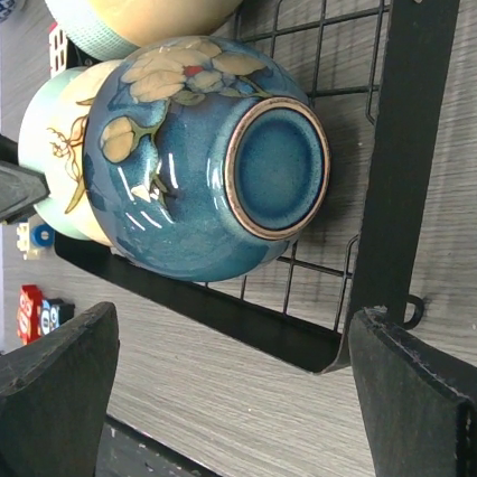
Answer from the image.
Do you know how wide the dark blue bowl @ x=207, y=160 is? Roughly 10.3cm.
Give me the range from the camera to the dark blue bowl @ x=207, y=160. 18.9cm, roughly.
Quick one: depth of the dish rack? It's roughly 30.9cm from the lens.
